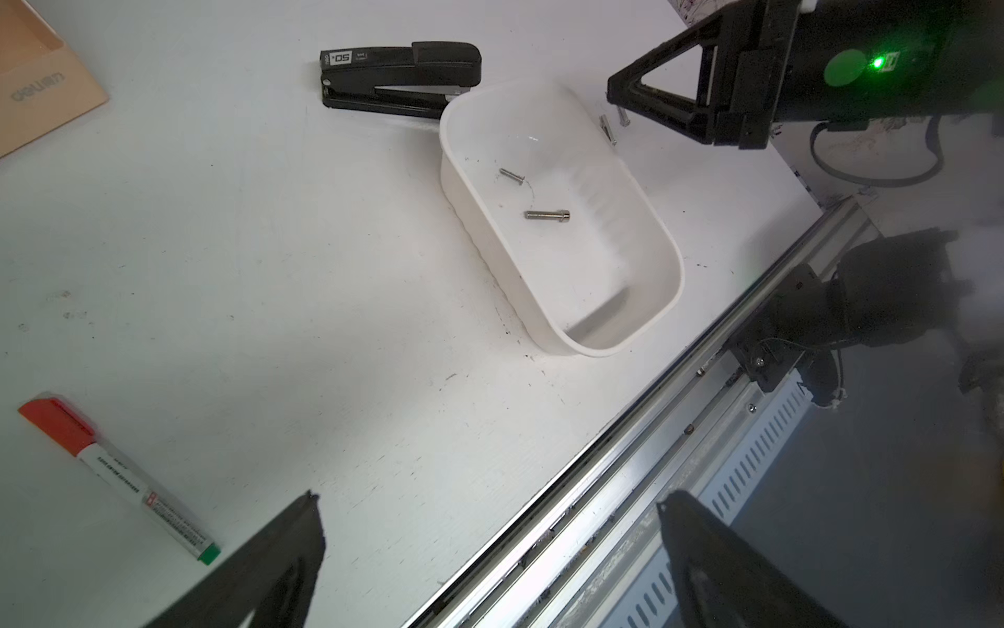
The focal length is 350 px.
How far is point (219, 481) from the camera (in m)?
0.236
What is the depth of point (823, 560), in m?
0.363
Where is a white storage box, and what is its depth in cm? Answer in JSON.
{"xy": [591, 273], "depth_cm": 37.1}
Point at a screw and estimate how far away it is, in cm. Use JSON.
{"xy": [562, 216], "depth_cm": 37.5}
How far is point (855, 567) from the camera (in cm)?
37.3
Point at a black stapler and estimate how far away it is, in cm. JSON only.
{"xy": [402, 81], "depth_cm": 33.0}
